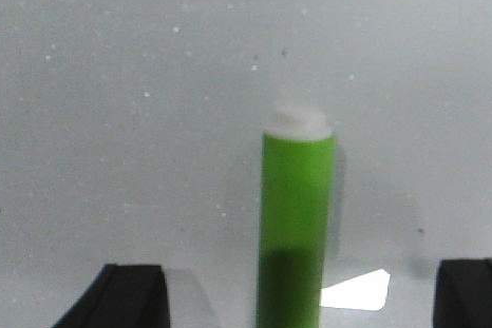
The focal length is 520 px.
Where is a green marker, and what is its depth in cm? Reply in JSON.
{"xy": [299, 141], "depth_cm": 10.8}
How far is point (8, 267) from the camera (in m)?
0.13
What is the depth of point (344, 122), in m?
0.12
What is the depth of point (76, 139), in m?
0.12
